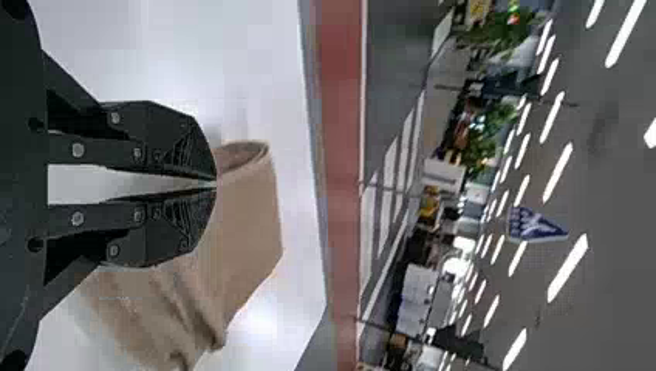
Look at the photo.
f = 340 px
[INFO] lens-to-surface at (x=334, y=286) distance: 3.87m
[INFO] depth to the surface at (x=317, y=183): 2.71m
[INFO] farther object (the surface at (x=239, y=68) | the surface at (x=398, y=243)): the surface at (x=398, y=243)
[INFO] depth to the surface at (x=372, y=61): 3.25m
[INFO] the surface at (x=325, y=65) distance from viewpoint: 2.34m
